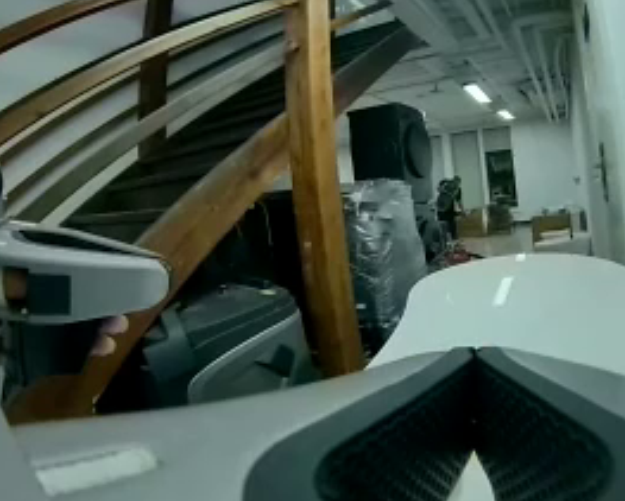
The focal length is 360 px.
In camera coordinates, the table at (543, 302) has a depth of 0.61 metres.
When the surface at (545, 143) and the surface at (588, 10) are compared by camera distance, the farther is the surface at (545, 143).
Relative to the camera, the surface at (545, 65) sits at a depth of 2.45 metres.
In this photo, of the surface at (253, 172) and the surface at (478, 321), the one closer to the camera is the surface at (478, 321).
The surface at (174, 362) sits 1.05 metres from the camera.
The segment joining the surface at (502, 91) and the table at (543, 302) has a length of 3.24 metres.
